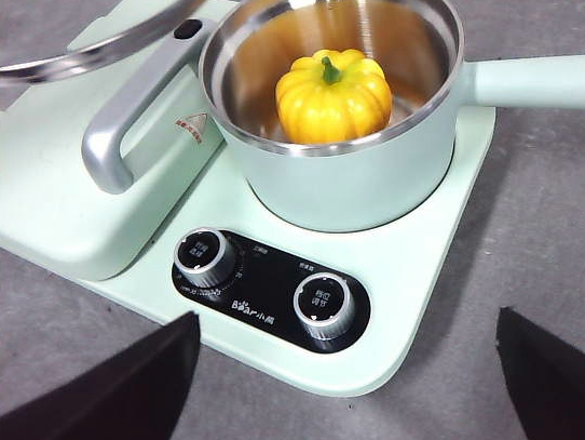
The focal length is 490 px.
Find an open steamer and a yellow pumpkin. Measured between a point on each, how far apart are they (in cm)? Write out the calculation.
Open steamer: at (354, 184), depth ≈ 27.3 cm
Yellow pumpkin: at (335, 94), depth ≈ 31.3 cm
Difference in the image plane ≈ 6.1 cm
Depth difference = 31.3 - 27.3 = 4.0 cm
Total distance = sqrt(difference in the image plane^2 + depth difference^2) = sqrt(6.1^2 + 4.0^2) = 7.3 cm
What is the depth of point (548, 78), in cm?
27.9
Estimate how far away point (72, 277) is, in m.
0.32
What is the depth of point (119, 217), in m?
0.31
